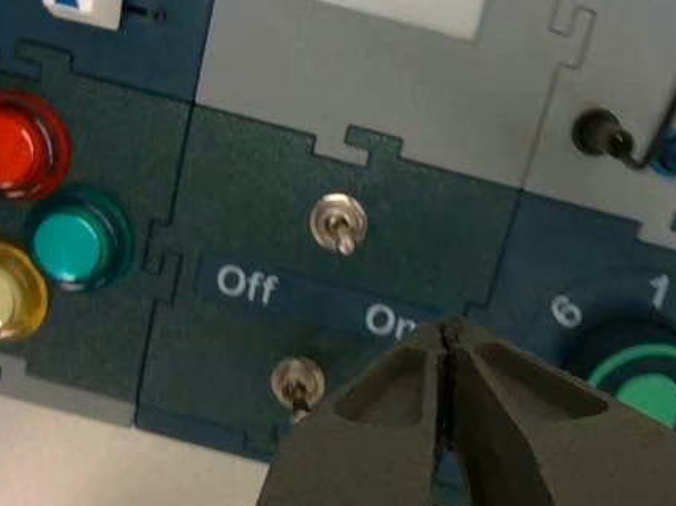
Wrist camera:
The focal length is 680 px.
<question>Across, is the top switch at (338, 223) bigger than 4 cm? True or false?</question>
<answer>false</answer>
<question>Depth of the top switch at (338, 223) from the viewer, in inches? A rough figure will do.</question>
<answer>8</answer>
